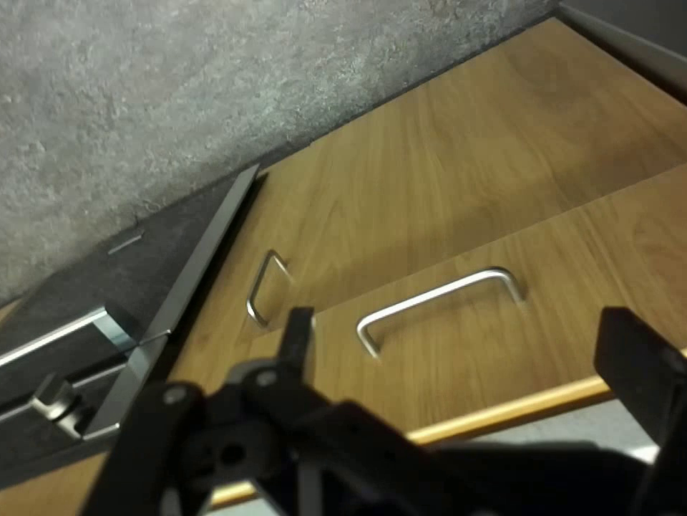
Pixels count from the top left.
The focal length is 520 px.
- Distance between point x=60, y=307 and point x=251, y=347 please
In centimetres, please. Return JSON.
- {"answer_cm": 60.3}
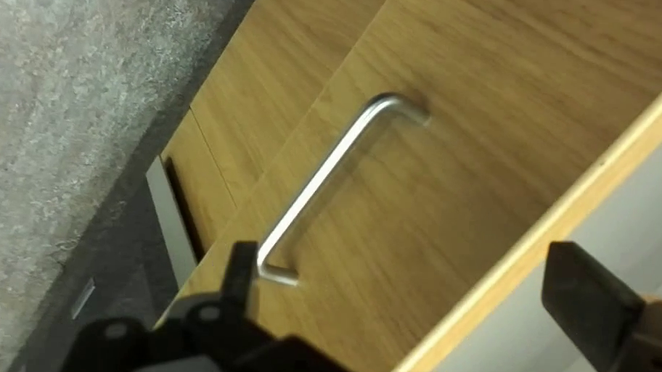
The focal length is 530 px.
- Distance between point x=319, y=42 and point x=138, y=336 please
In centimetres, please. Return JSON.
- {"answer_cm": 64.4}
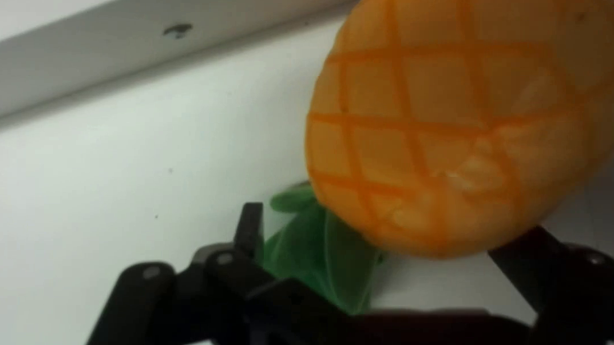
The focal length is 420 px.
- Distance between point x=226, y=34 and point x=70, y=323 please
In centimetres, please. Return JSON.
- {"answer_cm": 16.3}
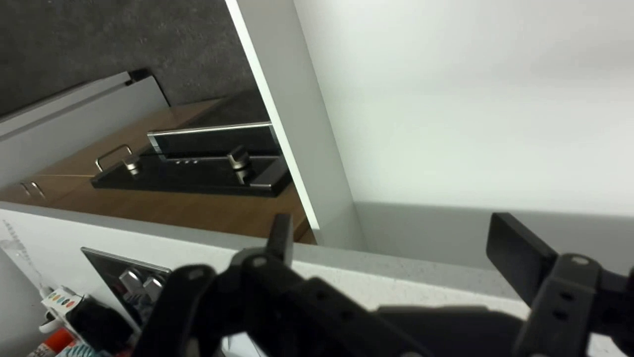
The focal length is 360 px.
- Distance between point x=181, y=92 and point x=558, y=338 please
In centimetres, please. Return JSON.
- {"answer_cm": 175.9}
